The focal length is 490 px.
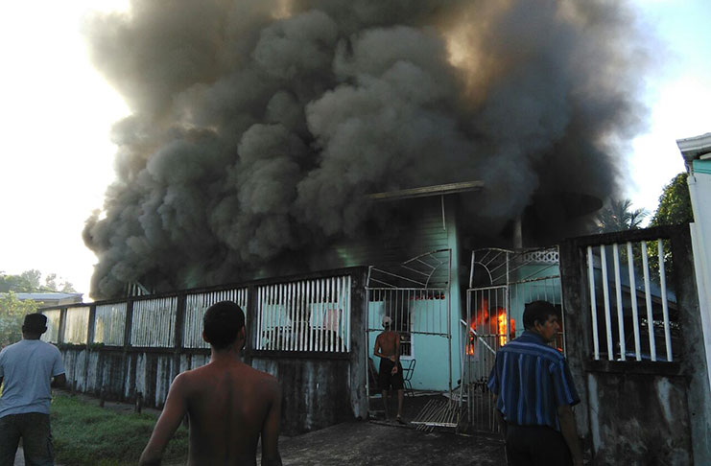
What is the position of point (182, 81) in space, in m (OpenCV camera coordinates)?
(-6.69, -5.89, 18.92)

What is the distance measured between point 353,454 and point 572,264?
129 inches

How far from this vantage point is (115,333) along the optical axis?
548 inches

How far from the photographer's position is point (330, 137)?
14328 mm

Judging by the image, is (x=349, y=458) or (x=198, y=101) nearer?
(x=349, y=458)

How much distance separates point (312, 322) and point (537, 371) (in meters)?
5.37

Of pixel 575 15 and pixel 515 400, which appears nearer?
pixel 515 400

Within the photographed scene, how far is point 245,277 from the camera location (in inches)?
647

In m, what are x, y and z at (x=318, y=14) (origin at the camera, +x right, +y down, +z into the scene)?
(-1.19, -6.92, 15.49)

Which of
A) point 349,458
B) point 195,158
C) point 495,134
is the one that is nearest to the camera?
point 349,458

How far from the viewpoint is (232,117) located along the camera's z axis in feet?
57.3

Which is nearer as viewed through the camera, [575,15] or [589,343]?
[589,343]

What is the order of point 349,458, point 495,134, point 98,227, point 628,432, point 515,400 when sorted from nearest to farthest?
1. point 515,400
2. point 628,432
3. point 349,458
4. point 495,134
5. point 98,227

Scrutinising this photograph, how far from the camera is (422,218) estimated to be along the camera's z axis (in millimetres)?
12359

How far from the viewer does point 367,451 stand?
5.69 metres

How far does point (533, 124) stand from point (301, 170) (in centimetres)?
756

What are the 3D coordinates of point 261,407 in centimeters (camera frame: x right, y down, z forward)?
(-43, 80, 224)

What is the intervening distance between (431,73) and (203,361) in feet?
32.2

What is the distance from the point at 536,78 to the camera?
44.8 feet

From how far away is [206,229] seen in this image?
17766 mm

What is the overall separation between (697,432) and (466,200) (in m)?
8.32

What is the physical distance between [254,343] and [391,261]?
487cm

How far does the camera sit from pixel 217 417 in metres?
2.17
